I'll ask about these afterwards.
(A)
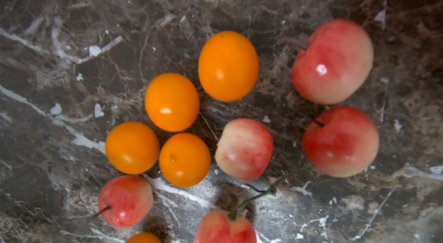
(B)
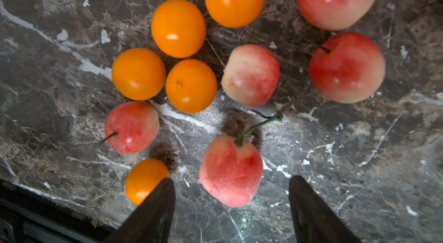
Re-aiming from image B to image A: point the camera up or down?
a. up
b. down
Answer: a
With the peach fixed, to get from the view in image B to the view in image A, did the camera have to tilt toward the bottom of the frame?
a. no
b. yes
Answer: a
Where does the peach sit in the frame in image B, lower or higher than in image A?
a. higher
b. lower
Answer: a
